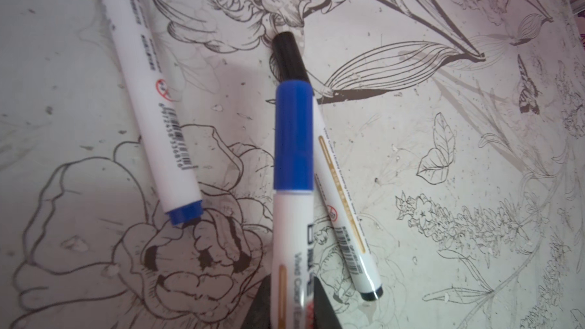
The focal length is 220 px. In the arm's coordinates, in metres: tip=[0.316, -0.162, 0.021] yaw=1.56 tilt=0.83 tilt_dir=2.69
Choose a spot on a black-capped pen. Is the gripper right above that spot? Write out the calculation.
Black-capped pen: at (342, 210)
Where the gripper would land: (280, 285)
Gap right in the image ~ 0.029 m
Gap up in the image ~ 0.032 m
Image right, in the arm's axes = (cos(yaw), sin(yaw)) = (cos(1.56), sin(1.56)) = (0.011, 1.000)
Image up, in the arm's axes = (-sin(yaw), cos(yaw)) = (-1.000, 0.011)
Move = gap right * image right + gap up * image up = 0.029 * (0.011, 1.000) + 0.032 * (-1.000, 0.011) = (-0.032, 0.029) m
Target = tip + move = (0.316, -0.162) + (-0.032, 0.029) = (0.284, -0.133) m
Length of the move = sqrt((-0.032)**2 + 0.029**2) = 0.043 m
Lined up (within 0.02 m)? 0.043 >= 0.02, so no
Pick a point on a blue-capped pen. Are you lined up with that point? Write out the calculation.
Blue-capped pen: at (294, 231)
Where the gripper would land: (280, 285)
Gap right in the image ~ -0.013 m (as if seen from straight overhead; perspective puts the point's pixel right of the landing spot)
Gap up in the image ~ 0.024 m
Image right, in the arm's axes = (cos(yaw), sin(yaw)) = (cos(1.56), sin(1.56)) = (0.011, 1.000)
Image up, in the arm's axes = (-sin(yaw), cos(yaw)) = (-1.000, 0.011)
Move = gap right * image right + gap up * image up = -0.013 * (0.011, 1.000) + 0.024 * (-1.000, 0.011) = (-0.024, -0.013) m
Target = tip + move = (0.316, -0.162) + (-0.024, -0.013) = (0.292, -0.175) m
Length of the move = sqrt((-0.024)**2 + (-0.013)**2) = 0.027 m
Lined up (within 0.02 m)? 0.027 >= 0.02, so no
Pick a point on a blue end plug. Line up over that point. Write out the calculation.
Blue end plug: at (186, 213)
Where the gripper would land: (280, 285)
Gap right in the image ~ -0.043 m
Gap up in the image ~ 0.030 m
Image right, in the arm's axes = (cos(yaw), sin(yaw)) = (cos(1.56), sin(1.56)) = (0.011, 1.000)
Image up, in the arm's axes = (-sin(yaw), cos(yaw)) = (-1.000, 0.011)
Move = gap right * image right + gap up * image up = -0.043 * (0.011, 1.000) + 0.030 * (-1.000, 0.011) = (-0.030, -0.043) m
Target = tip + move = (0.316, -0.162) + (-0.030, -0.043) = (0.286, -0.205) m
Length of the move = sqrt((-0.030)**2 + (-0.043)**2) = 0.052 m
Lined up before the move (within 0.02 m)? 0.052 >= 0.02, so no
